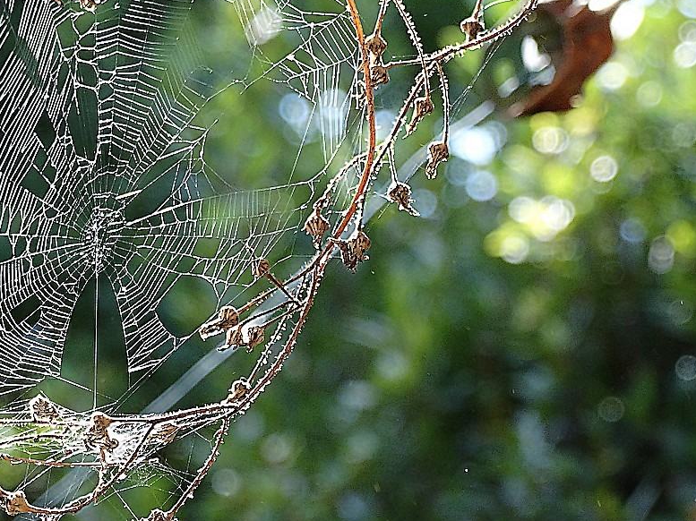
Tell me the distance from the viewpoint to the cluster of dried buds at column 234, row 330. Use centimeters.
Around 34.1 cm.

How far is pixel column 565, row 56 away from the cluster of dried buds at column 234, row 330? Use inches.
About 7.1 in.

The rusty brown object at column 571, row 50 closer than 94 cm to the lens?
yes

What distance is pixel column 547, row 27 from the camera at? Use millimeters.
About 472 mm from the camera.

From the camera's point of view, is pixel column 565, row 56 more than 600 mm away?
no

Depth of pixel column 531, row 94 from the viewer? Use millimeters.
Depth: 476 mm.

